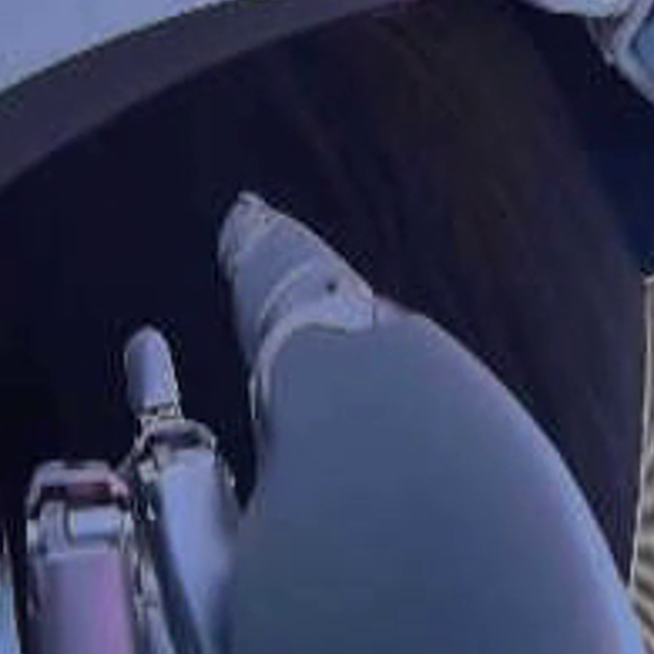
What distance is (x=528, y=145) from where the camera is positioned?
1.554m

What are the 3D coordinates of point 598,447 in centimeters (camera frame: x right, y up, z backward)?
(91.5, -29.1, -135.4)

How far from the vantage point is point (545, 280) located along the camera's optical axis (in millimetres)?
1341

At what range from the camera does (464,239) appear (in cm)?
109.2

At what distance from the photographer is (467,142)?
4.096 feet

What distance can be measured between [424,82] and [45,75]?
1.158 metres

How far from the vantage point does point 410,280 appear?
921 millimetres

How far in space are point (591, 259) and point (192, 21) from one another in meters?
1.822

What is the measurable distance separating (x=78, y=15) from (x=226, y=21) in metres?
0.158

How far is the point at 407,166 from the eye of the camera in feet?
3.361

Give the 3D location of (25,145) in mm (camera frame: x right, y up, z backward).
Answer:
(-177, 94, -230)

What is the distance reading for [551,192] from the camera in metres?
1.580

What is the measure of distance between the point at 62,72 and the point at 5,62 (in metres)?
0.052

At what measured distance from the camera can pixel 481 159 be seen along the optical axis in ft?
4.177

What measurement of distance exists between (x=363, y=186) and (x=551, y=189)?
104.3cm

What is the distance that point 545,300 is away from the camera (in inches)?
51.40

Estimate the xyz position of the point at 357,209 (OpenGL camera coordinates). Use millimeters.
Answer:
(59, 181, -873)

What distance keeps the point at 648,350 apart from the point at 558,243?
94.5cm
